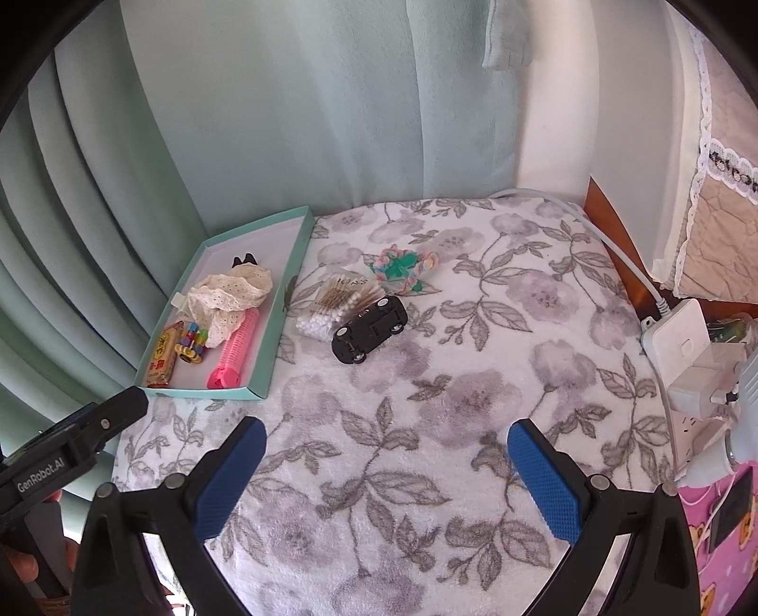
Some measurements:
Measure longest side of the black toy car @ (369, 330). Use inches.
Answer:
3.0 inches
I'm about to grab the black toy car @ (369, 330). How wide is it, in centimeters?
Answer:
3.5 centimeters
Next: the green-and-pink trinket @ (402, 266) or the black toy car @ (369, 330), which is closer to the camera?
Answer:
the black toy car
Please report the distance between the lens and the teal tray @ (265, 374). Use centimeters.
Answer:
26.5 centimeters
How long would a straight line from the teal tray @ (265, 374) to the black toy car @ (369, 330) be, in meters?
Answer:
0.112 meters
